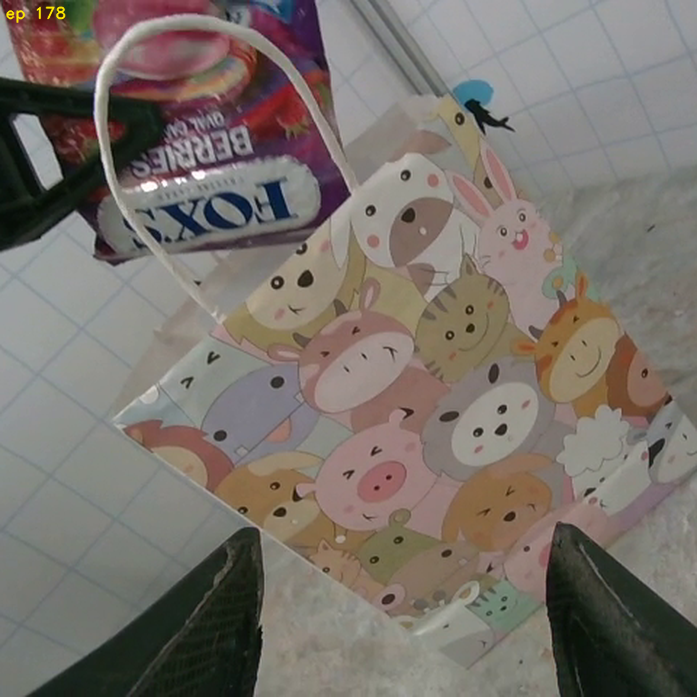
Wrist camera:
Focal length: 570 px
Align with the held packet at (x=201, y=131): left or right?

left

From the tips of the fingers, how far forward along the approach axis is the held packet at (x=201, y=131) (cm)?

18.4

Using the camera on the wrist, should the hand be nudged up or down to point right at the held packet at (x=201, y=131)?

up

